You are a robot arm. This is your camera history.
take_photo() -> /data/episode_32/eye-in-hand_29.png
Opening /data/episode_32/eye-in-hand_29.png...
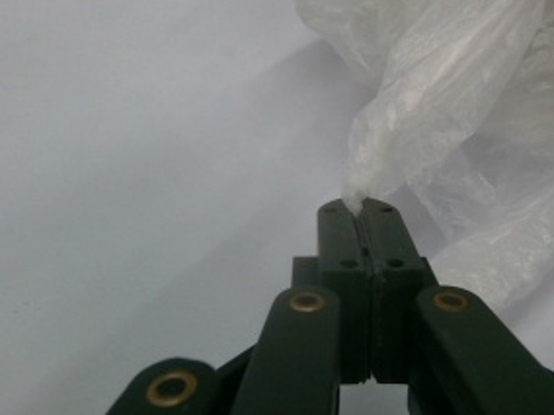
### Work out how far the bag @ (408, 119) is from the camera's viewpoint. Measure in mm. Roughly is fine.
about 105 mm

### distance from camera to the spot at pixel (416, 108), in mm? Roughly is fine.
about 103 mm

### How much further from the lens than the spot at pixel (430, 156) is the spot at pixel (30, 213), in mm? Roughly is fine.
about 36 mm

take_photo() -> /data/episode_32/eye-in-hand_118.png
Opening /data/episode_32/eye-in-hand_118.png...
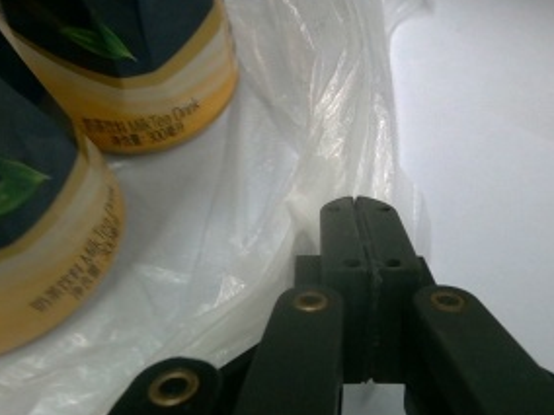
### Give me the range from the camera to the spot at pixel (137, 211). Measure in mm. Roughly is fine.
about 124 mm

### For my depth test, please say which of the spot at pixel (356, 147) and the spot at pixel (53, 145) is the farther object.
the spot at pixel (356, 147)

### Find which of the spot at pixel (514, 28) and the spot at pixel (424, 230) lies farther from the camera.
the spot at pixel (514, 28)

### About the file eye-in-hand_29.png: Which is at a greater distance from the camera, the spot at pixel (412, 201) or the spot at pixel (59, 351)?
the spot at pixel (412, 201)

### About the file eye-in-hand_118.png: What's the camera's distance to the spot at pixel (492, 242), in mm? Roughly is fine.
about 119 mm

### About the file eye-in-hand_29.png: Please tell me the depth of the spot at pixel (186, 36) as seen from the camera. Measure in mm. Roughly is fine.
about 202 mm

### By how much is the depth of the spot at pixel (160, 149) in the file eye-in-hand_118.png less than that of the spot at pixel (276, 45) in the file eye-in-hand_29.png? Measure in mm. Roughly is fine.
69 mm

